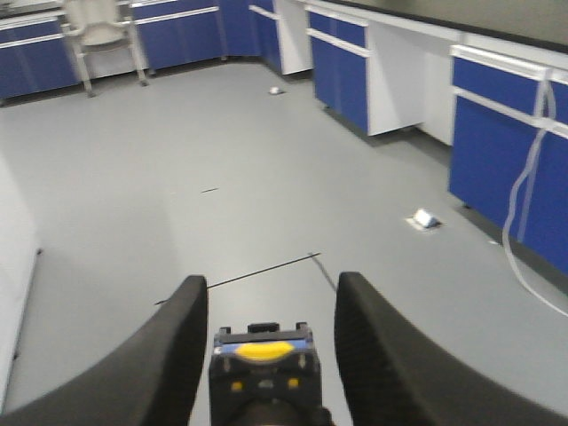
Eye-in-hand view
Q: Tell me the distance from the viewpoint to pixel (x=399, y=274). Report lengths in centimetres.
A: 156cm
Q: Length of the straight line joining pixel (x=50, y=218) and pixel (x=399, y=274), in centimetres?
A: 169cm
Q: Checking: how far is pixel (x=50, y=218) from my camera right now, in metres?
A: 2.20m
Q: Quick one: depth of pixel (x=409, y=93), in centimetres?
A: 235cm
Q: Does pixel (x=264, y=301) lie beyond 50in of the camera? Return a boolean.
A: true
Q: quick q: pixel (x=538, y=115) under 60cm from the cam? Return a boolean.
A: false
